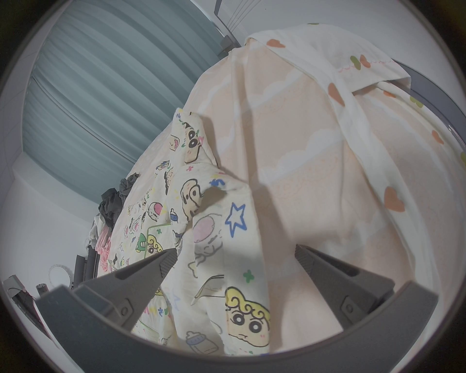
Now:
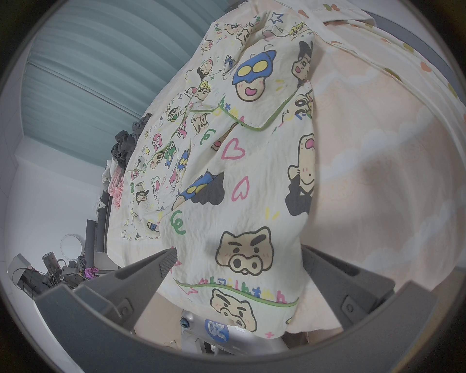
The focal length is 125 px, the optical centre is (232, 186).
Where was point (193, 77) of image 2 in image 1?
[162, 183]
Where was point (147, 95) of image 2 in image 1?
[142, 141]
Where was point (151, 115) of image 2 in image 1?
[138, 176]
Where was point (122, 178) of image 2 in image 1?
[109, 240]
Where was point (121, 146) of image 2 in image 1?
[108, 207]
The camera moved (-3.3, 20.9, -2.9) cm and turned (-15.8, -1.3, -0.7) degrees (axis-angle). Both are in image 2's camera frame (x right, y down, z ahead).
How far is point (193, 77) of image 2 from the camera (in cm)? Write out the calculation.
In image 1: (162, 183)
Lens distortion: too large to triangulate
Depth by eye ≈ 24.7 cm
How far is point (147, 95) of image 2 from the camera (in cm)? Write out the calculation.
In image 1: (142, 141)
Lens distortion: too large to triangulate
Depth by eye ≈ 110.9 cm
